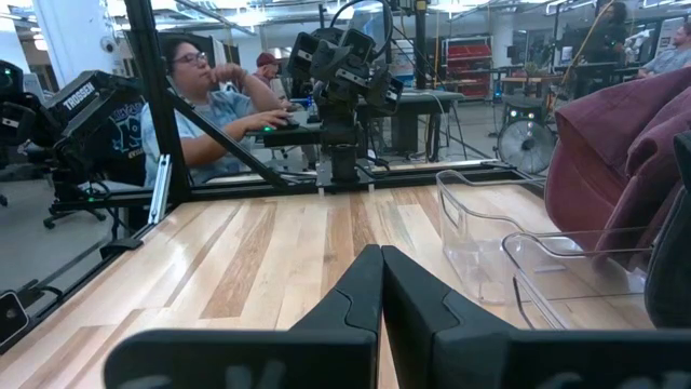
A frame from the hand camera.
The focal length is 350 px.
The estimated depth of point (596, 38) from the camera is 382.6 centimeters.
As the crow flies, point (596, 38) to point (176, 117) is 465.4 centimeters.
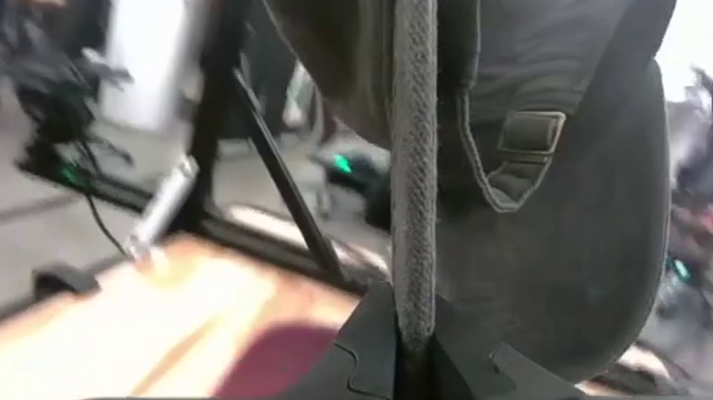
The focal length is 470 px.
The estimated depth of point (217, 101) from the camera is 61.7 centimeters.
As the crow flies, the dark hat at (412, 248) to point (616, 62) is 10.8 centimeters.
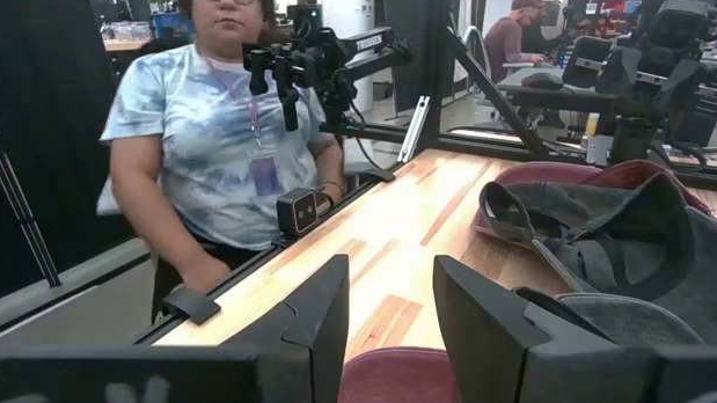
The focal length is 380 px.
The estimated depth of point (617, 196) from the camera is 43.0 centimeters.
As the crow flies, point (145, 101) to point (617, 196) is 71.6 centimeters.
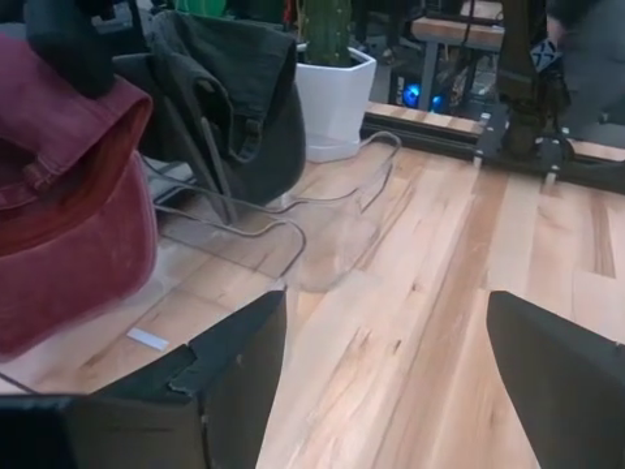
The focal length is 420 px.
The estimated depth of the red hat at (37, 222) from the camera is 33.9 centimeters.
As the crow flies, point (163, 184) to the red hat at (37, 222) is 19.0 centimeters.
